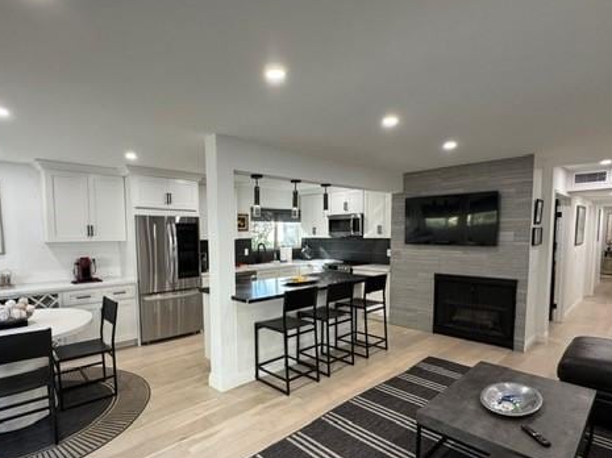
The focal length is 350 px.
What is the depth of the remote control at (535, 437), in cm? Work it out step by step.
Edges: (522, 424), (550, 447)
Actual span parallel to the image plane ≈ 19.9 cm
Span in the image = √((550 - 522)² + (447 - 424)²) = 36 px
Depth = focal length × actual span / span in the image = 350 × 19.9 / 36 = 193.5 cm
